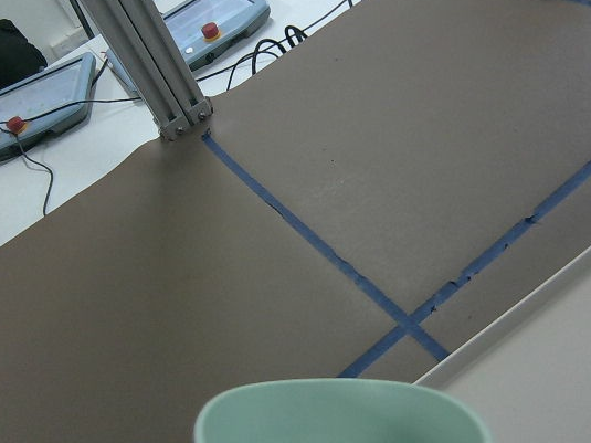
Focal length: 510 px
Query: Can you tell if the spot at (547,292) is more than 700 millimetres away from the camera? Return a boolean.
Result: False
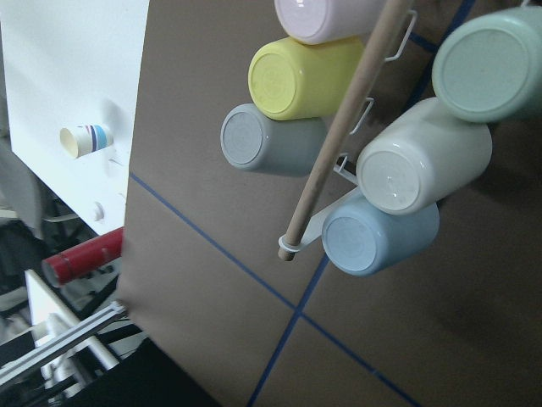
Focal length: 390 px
Query: Can you tell if the spot at (185,67) is more than 1000 millimetres away from the camera? Return a boolean.
Result: False
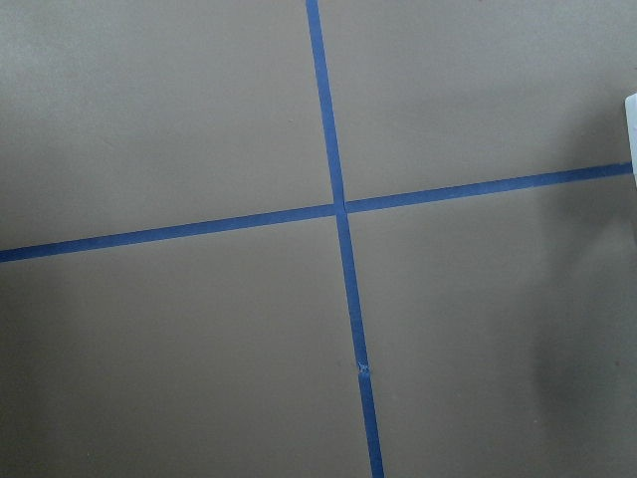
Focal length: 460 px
Query: Can you tell if the spot at (604,195) is more than 860 millimetres away from the camera? Return a boolean.
Result: False
